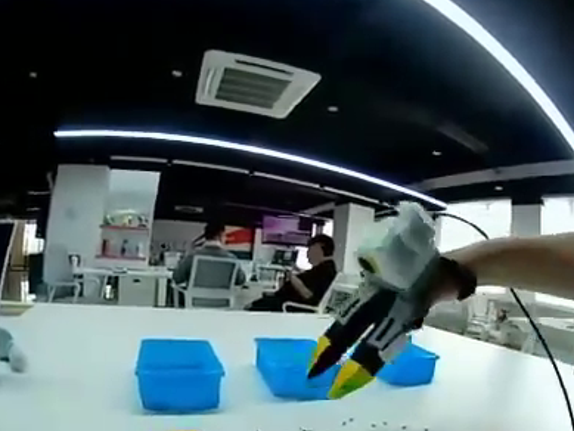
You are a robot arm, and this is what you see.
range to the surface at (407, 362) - 0.48m
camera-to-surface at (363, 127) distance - 3.30m
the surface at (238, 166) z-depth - 4.92m
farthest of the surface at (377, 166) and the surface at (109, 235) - the surface at (377, 166)
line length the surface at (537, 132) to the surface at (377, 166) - 2.33m
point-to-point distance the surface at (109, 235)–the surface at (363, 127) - 3.35m
